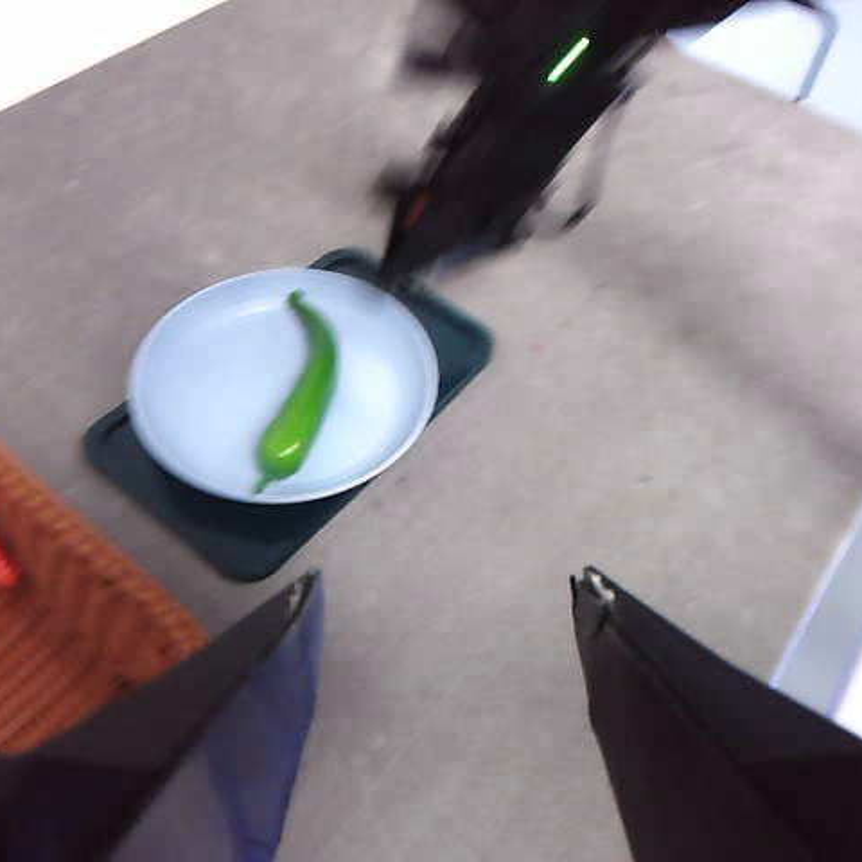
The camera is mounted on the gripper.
Q1. which direction does the plate at [216, 367] have to move sideways to be centered in the pic?
[1] right [2] left
A1. [1]

Q2. what's the camera-frame offset from the pepper at [288, 439] to the black tray at [245, 539] (left/right, up/down, forward/back)?
[1] right 2 centimeters, up 6 centimeters, back 2 centimeters [2] left 2 centimeters, down 6 centimeters, back 2 centimeters [3] right 2 centimeters, down 6 centimeters, back 2 centimeters [4] left 2 centimeters, up 6 centimeters, back 2 centimeters
A2. [2]

Q3. Is the plate at [216, 367] wider than what fits between fingers that open to 10 centimeters?
[1] No [2] Yes
A3. [2]

Q4. With the black tray at [245, 539] as the fixed target, is the plate at [216, 367] moved down or up in the image?
[1] down [2] up
A4. [1]

